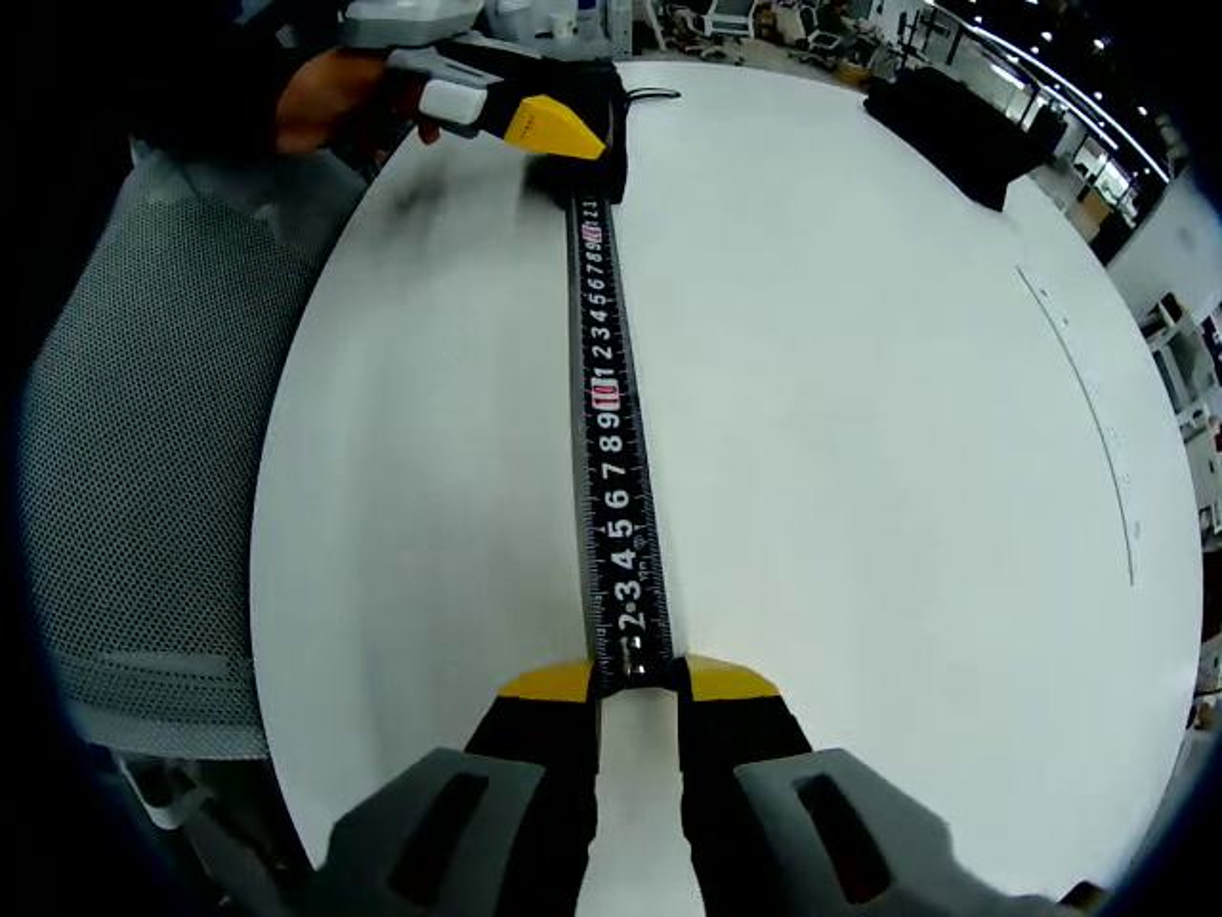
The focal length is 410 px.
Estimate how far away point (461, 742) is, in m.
0.114
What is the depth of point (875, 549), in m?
0.135
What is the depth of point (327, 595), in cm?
13.2
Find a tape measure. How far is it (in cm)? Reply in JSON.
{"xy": [625, 587], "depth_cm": 11.8}
